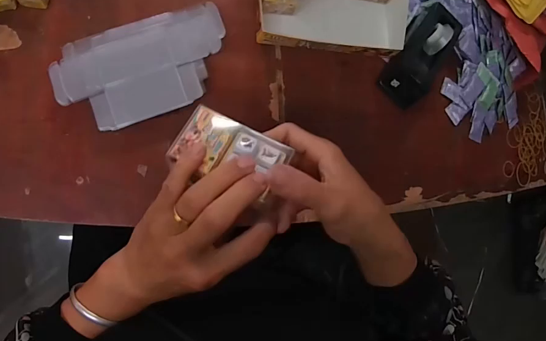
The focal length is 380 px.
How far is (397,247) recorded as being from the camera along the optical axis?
1.042 ft

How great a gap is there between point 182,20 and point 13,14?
0.243 metres

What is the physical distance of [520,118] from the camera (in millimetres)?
584

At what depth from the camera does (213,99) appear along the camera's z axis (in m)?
0.437

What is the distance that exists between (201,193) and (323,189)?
0.093 meters

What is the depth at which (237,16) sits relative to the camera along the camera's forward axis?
1.507 feet

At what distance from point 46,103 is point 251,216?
11.40 inches

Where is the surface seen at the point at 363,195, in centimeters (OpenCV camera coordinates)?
(7.4, 2.2, 30.1)

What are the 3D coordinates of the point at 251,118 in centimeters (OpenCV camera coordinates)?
(-2.6, -6.4, 45.8)

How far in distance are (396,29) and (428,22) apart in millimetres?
52

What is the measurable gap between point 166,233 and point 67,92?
227mm

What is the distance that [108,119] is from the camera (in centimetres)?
38.5

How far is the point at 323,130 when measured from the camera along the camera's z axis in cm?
48.5

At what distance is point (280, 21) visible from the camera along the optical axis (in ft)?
1.518

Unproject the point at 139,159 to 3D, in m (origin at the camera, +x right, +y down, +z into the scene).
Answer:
(-0.152, -0.010, 0.411)

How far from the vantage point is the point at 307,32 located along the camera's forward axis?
0.467 m

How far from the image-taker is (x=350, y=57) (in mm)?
504
